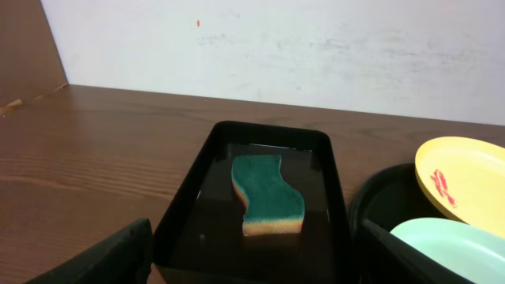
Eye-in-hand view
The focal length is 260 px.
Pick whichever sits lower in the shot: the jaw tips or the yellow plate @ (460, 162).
the jaw tips
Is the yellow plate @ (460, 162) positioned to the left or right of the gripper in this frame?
right
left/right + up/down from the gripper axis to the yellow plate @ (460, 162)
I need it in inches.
12.4 inches right; 5.0 inches down
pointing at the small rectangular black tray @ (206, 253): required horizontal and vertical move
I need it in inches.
2.0 inches left; 5.9 inches down
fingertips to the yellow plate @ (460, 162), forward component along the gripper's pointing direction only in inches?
10.4 inches
